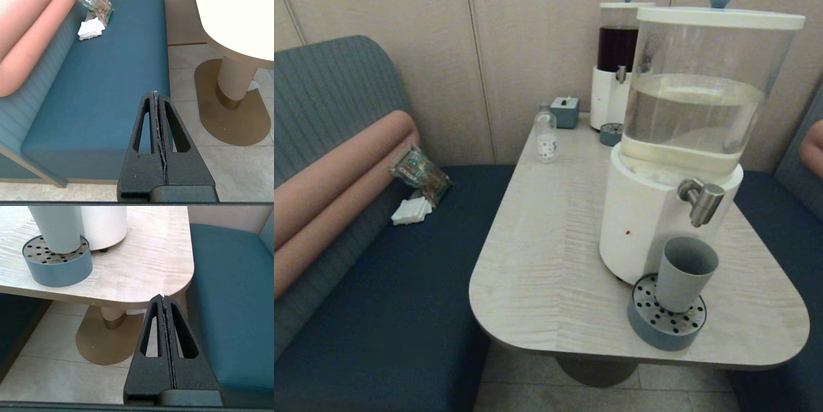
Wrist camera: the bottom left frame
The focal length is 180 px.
Input: Depth of the tray at column 58, row 262 from the viewer, in cm?
Output: Around 32.4cm
Input: Depth of pixel column 249, row 306 from the viewer, in cm?
Output: Around 76.6cm
Input: Depth of pixel column 50, row 260 from the viewer, in cm?
Output: Around 32.9cm
Input: Depth of pixel column 105, row 312 from the viewer, in cm?
Output: Around 109.2cm
Input: Depth of pixel column 116, row 393 from the viewer, in cm?
Output: Around 92.1cm
Input: Depth of pixel column 246, row 329 from the viewer, in cm?
Output: Around 68.5cm
